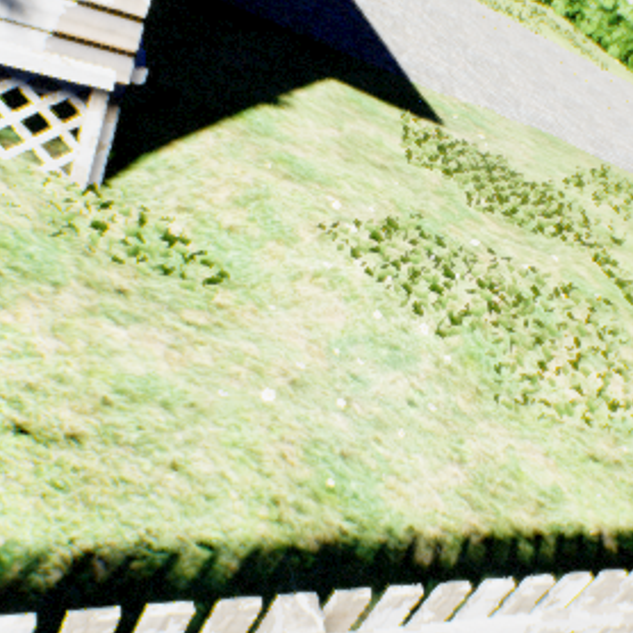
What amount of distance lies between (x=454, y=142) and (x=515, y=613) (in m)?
6.83

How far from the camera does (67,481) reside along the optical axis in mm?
3801

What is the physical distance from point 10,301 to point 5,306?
0.14 ft

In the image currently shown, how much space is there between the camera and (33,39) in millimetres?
4876

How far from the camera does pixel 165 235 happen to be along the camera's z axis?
5567 mm

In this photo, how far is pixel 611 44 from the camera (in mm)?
26564

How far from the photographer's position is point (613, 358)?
247 inches

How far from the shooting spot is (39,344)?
437 cm

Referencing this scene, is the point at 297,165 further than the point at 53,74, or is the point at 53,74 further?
the point at 297,165

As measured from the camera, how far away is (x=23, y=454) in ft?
12.6

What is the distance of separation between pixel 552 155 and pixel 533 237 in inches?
132

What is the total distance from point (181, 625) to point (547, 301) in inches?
197

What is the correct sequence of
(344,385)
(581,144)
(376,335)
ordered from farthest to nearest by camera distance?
(581,144) → (376,335) → (344,385)

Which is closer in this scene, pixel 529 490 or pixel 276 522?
pixel 276 522

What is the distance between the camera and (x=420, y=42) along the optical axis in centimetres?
1234

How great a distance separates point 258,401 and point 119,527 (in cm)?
121

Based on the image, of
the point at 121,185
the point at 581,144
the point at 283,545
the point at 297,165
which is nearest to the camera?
the point at 283,545

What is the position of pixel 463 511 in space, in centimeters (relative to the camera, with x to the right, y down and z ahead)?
(95, 122, 464)

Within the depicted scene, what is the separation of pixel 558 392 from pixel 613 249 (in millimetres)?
2795

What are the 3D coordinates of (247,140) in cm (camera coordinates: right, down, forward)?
(-59, -162, 671)

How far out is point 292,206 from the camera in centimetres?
604

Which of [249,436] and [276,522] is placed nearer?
[276,522]

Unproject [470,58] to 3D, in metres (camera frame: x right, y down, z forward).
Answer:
(2.97, -4.99, 13.34)
